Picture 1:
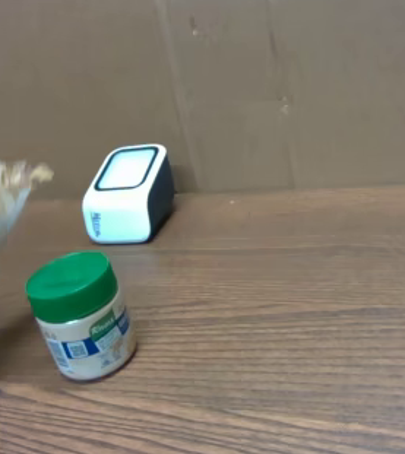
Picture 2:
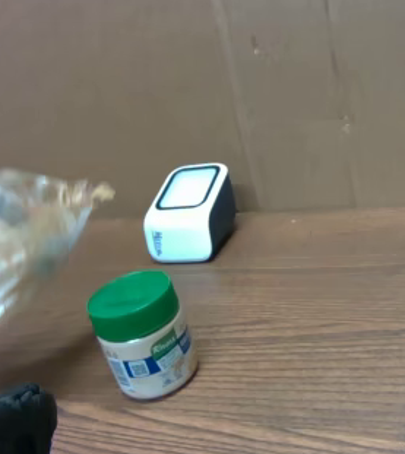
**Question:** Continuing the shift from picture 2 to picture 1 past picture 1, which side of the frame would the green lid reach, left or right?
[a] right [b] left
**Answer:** b

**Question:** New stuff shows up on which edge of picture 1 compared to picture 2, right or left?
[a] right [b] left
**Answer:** a

